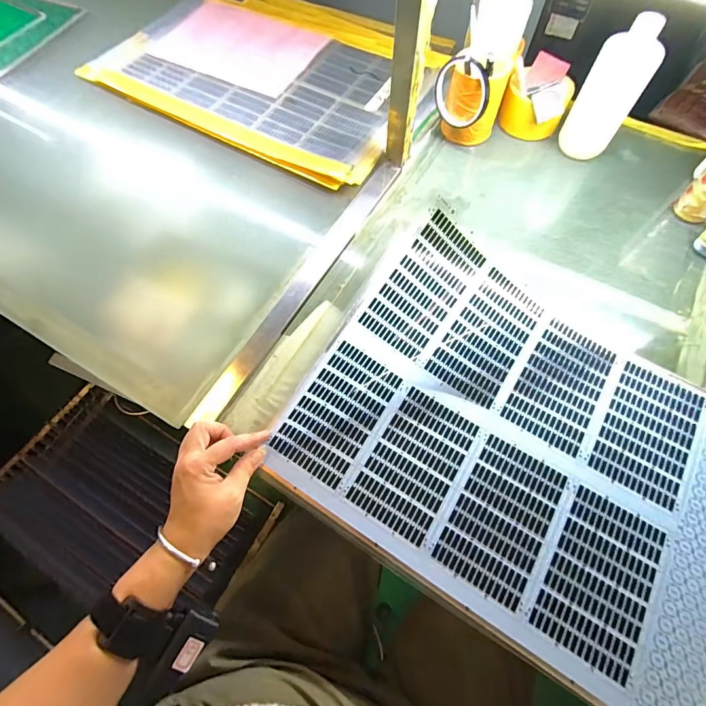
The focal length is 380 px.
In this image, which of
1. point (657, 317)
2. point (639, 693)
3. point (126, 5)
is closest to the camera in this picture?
point (639, 693)

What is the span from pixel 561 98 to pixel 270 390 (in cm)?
60.2

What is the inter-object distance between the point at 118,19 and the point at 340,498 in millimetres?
1483

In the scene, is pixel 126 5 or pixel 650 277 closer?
pixel 650 277

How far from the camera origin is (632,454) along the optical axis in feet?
1.378

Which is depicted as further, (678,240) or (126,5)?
(126,5)

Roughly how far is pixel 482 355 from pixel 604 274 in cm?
22.2

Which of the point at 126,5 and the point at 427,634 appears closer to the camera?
the point at 427,634

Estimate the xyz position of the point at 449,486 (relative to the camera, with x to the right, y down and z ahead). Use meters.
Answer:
(0.103, 0.142, 0.407)

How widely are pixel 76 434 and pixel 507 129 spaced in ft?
3.751

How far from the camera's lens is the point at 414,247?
401 millimetres

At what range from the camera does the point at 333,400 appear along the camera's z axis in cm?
43.0

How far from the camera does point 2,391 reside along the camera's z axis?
1.227m

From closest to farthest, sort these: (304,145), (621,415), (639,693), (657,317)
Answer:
(639,693) < (621,415) < (657,317) < (304,145)

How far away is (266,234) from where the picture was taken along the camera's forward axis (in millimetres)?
557

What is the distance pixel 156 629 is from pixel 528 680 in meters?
0.390

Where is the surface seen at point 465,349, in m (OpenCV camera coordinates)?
(0.133, -0.004, 0.452)

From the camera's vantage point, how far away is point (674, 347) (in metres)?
0.473

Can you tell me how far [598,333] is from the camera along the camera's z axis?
1.544 ft

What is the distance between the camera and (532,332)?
46.0cm

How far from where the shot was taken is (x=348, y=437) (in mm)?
429

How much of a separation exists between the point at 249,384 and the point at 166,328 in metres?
0.155

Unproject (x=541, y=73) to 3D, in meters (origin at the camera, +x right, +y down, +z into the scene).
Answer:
(0.289, -0.428, 0.586)
